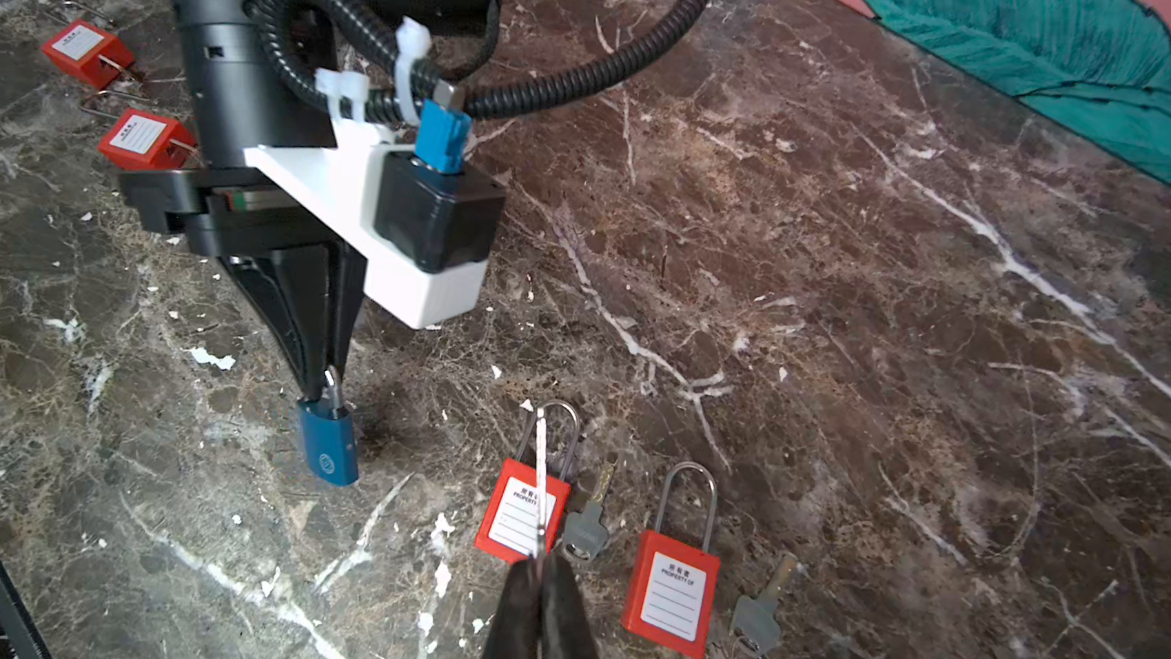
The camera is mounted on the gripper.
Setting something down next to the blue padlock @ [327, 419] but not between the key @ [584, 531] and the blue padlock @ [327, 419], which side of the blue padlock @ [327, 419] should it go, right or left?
Left
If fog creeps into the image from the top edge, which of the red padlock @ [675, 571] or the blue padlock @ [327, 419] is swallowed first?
The blue padlock
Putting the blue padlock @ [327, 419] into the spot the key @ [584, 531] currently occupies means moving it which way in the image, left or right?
Right
